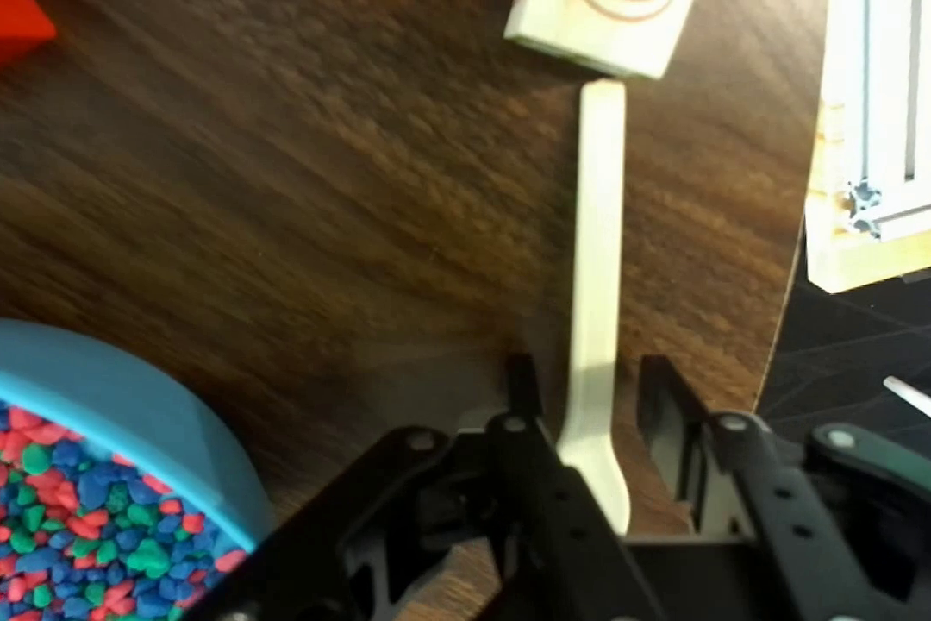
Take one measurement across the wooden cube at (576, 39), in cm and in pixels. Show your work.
Physical span ≈ 3.4 cm
Endpoints: (509, 39), (677, 39)
Span in the image = 677 - 509 = 168 px
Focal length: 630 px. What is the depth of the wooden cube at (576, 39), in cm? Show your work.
Depth = focal length × physical span / span in the image = 630 × 3.4 / 168 = 12.8 cm
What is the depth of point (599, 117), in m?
0.148
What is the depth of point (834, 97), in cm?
40.6
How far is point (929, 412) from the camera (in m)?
1.352
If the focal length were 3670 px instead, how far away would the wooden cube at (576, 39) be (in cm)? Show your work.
Depth = focal length × physical span / span in the image = 3670 × 3.4 / 168 = 74.3 cm
